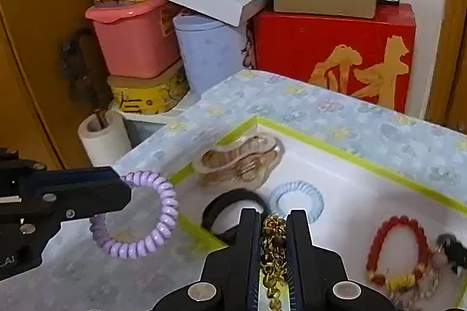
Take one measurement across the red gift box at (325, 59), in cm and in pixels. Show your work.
Actual size: about 39.4 cm
Edges: (256, 62), (411, 57)
Size in pixels = sqrt((411 - 256)^2 + (62 - 57)^2) = 155 px
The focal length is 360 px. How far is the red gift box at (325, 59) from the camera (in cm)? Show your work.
Depth = focal length * actual size / size in pixels = 360 * 39.4 / 155 = 91.5 cm
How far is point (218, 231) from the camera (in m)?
0.327
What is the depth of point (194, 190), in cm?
36.7
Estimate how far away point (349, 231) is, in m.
0.319
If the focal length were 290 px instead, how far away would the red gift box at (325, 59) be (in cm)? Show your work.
Depth = focal length * actual size / size in pixels = 290 * 39.4 / 155 = 73.7 cm
